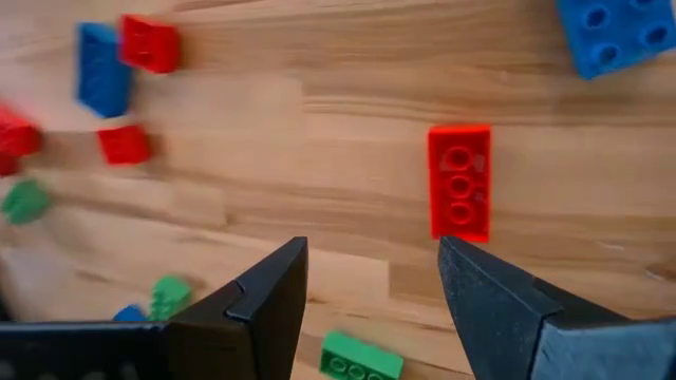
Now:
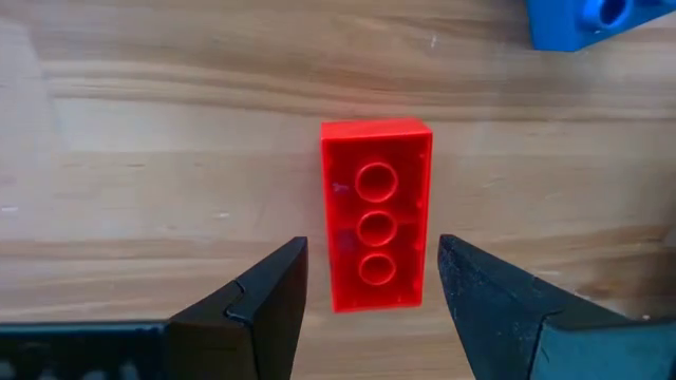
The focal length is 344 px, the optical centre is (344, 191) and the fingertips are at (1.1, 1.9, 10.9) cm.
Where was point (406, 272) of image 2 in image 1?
[478, 218]
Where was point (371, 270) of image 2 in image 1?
[456, 214]
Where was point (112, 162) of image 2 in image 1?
[325, 144]
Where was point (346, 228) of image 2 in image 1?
[440, 187]
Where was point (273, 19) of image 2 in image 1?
[415, 71]
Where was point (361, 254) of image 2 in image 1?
[449, 203]
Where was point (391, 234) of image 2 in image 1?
[468, 192]
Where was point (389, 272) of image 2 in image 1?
[467, 216]
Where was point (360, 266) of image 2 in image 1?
[449, 210]
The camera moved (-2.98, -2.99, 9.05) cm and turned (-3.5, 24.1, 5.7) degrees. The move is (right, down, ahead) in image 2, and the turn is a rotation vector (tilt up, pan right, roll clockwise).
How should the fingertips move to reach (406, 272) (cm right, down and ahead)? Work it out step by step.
Same point in image 1: (478, 218)
Lens distortion: small
Without the rotation = (478, 218) rotated by (3.5, -24.1, -5.7) degrees = (328, 190)
Shift in y = 190 - 272 = -82 px
Pixels from centre = 190 - 191 = -1 px
Depth = (focal length * move down - pixels from centre * move ahead) / shift = (344 * (-2.99) - (-1) * 9.05) / (-82) = (-1028.56 - (-9.05)) / (-82) = -1019.51 / (-82) = 12.4 cm
Right of the camera = (x - centre x) * depth / focal length = (406 - 344) * 12.4 / 344 = 2.2 cm
Down from the camera = (y - centre y) * depth / focal length = (272 - 191) * 12.4 / 344 = 2.9 cm
Offset = (right, down, depth) - fingertips = (2.2, 2.9, 12.4) - (1.1, 1.9, 10.9) = (1.1, 1.0, 1.5) cm
Between the fingers? maybe
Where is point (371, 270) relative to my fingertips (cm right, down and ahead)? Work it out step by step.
Same point in image 1: (456, 214)
Lens distortion: small
Without the rotation = (456, 214) rotated by (3.5, -24.1, -5.7) degrees = (308, 188)
Shift in y = 188 - 270 = -82 px
Pixels from centre = 188 - 191 = -3 px
Depth = (focal length * move down - pixels from centre * move ahead) / shift = (344 * (-2.99) - (-3) * 9.05) / (-82) = (-1028.56 - (-27.15)) / (-82) = -1001.41 / (-82) = 12.2 cm
Right of the camera = (x - centre x) * depth / focal length = (371 - 344) * 12.2 / 344 = 1.0 cm
Down from the camera = (y - centre y) * depth / focal length = (270 - 191) * 12.2 / 344 = 2.8 cm
Offset = (right, down, depth) - fingertips = (1.0, 2.8, 12.2) - (1.1, 1.9, 10.9) = (-0.1, 0.9, 1.3) cm
Between the fingers? maybe
